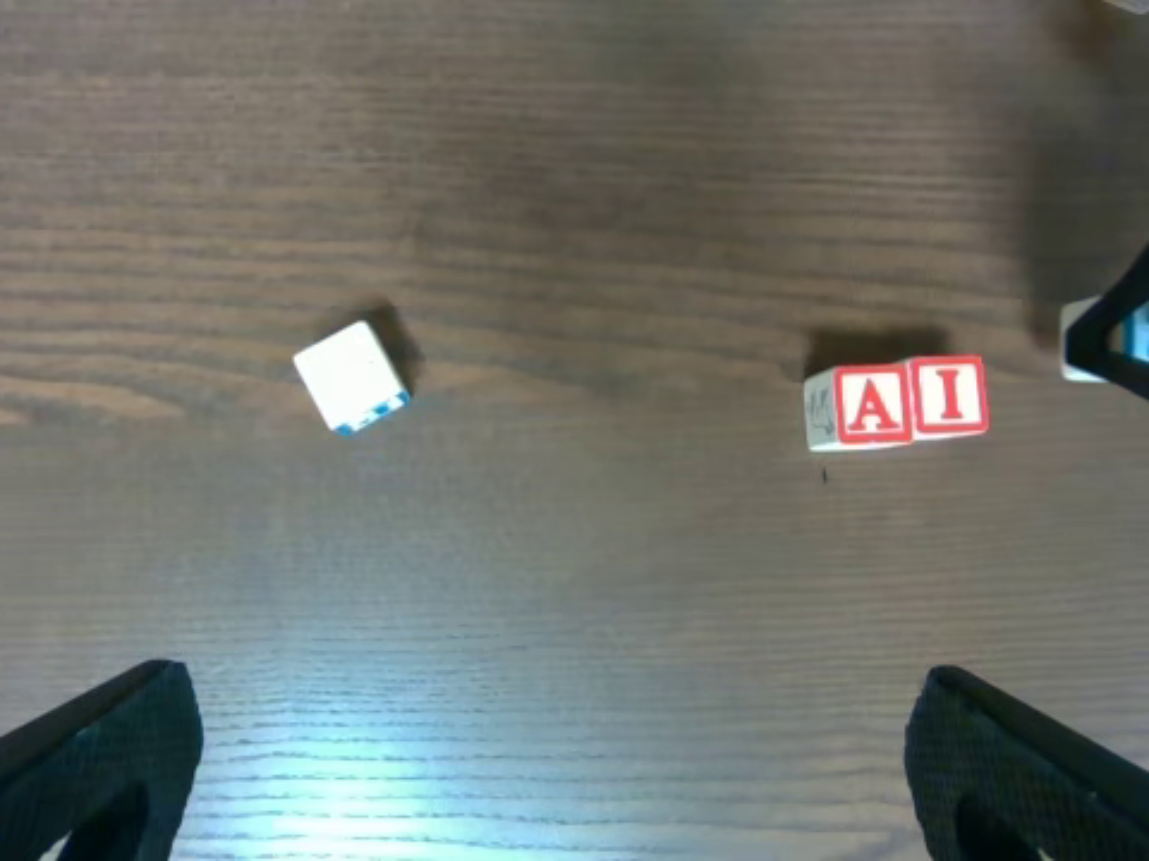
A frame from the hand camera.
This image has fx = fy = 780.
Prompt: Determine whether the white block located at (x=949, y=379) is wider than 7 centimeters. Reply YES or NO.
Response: NO

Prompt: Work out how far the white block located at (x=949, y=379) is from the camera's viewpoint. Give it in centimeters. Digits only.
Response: 29.5

